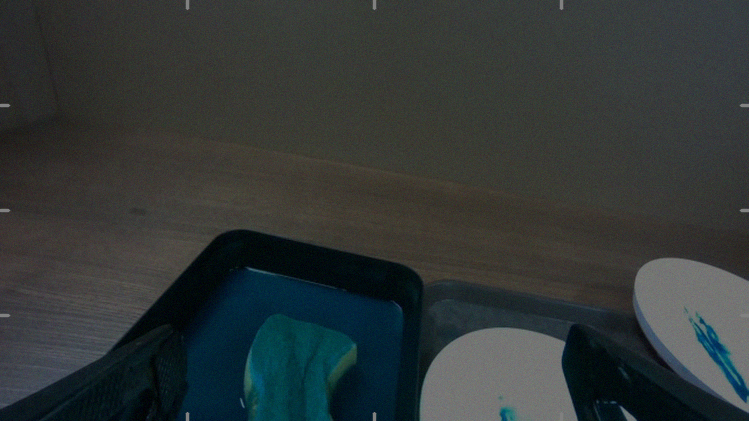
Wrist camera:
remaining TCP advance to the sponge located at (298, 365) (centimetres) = 10
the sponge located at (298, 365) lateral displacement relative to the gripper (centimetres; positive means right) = -5
